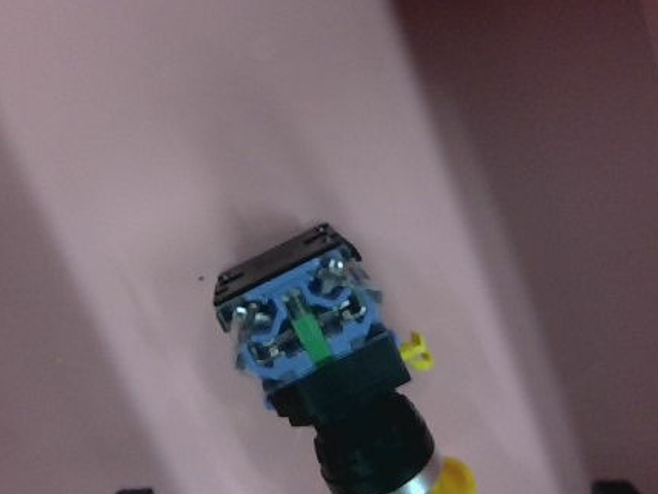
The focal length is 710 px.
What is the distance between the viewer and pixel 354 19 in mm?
175

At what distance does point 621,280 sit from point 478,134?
2.36 inches

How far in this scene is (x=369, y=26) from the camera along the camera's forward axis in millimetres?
176

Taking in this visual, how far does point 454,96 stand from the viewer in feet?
0.601

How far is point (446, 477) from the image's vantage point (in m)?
0.182

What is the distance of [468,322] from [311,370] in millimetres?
56

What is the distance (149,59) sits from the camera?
171 mm

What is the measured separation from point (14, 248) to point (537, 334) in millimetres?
141

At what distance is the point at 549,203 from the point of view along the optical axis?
0.194 m

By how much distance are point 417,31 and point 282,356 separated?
8.6 centimetres

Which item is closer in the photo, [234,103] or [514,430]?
[234,103]

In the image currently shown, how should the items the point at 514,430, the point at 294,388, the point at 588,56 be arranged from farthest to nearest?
the point at 514,430
the point at 588,56
the point at 294,388

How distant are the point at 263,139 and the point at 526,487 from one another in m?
0.128

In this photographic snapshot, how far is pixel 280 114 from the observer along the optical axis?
17.8 centimetres

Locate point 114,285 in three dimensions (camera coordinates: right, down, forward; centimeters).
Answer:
(-5.5, 1.0, 18.2)

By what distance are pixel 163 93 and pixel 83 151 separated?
0.080 ft

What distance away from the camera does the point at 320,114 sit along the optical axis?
0.179 metres

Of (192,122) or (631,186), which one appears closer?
(192,122)

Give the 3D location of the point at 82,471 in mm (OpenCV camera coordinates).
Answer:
(-67, 61, 192)

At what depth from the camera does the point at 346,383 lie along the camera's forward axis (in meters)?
0.165

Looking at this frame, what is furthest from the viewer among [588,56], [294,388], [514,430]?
[514,430]

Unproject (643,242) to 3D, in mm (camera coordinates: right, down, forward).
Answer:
(87, -1, 200)

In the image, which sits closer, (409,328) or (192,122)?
(192,122)
